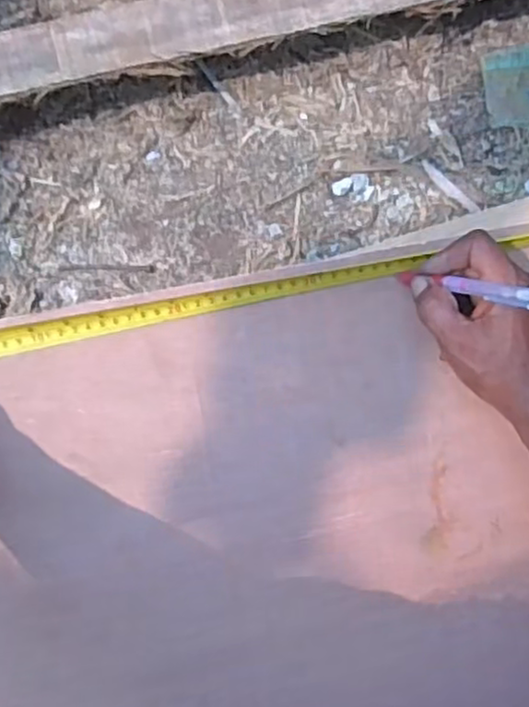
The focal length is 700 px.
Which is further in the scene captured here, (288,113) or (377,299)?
(288,113)

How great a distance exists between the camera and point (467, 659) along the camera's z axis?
1.601ft

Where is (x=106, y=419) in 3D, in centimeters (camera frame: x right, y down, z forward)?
(-11.1, 4.7, 51.5)

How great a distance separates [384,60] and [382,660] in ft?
1.576

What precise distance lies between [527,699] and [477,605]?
7.4 cm

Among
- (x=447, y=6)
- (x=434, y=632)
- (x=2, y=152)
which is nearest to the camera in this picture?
(x=434, y=632)

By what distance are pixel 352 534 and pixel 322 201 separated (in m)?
0.268

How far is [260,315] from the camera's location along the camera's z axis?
1.661 feet

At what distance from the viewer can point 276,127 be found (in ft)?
1.937

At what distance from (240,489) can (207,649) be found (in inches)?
4.37

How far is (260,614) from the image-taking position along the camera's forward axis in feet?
1.625

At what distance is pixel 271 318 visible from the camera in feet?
1.658

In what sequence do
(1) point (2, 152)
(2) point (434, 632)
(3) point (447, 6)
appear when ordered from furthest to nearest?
(1) point (2, 152) → (3) point (447, 6) → (2) point (434, 632)

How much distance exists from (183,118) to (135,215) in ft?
0.309

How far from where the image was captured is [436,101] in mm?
581

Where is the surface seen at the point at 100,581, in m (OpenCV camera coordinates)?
(-0.111, 0.157, 0.501)

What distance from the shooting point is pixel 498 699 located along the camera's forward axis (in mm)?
484

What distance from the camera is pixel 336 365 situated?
50.0 cm

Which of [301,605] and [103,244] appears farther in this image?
[103,244]

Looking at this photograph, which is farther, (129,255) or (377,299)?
(129,255)

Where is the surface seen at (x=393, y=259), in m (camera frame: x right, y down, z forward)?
(0.095, -0.068, 0.501)

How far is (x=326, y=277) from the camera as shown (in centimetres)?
50.2

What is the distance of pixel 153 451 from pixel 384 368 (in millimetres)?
175
